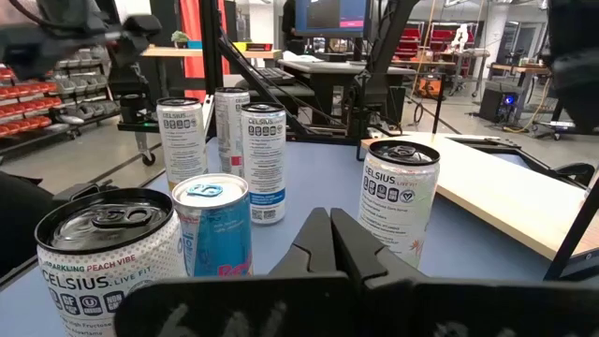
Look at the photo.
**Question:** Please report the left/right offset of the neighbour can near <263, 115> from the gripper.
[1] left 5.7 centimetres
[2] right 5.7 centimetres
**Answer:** 1

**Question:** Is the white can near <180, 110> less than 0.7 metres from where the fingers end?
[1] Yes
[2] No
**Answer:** 1

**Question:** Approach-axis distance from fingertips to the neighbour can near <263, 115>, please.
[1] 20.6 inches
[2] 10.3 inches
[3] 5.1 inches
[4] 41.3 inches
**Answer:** 2

